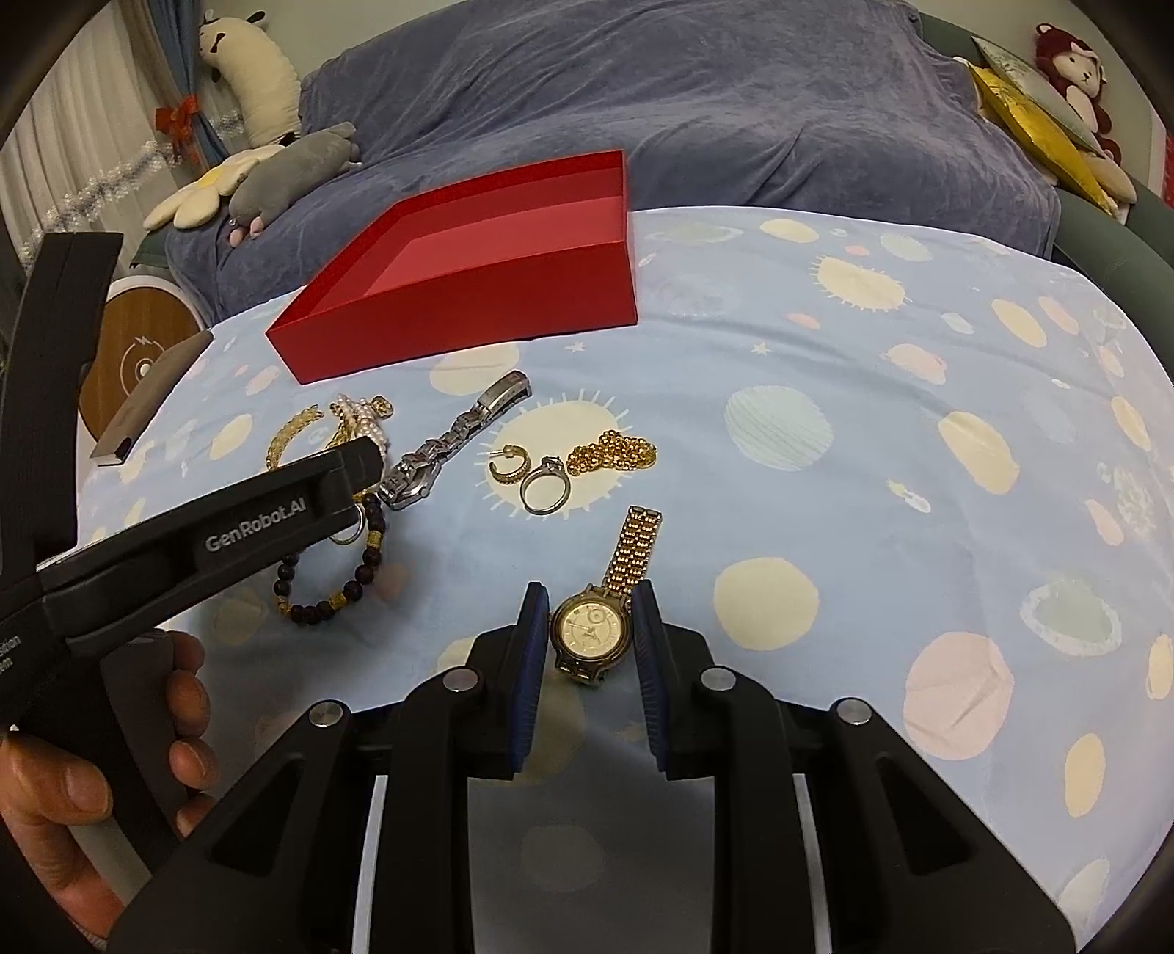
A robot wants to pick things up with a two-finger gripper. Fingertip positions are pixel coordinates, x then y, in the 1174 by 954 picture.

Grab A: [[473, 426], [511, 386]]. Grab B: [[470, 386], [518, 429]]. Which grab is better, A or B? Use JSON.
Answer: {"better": "B", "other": "too_narrow"}

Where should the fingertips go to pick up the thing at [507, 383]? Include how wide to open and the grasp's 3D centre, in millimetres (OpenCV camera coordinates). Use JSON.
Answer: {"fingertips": [[475, 392], [511, 422]], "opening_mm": 34, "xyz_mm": [-45, -33, 210]}

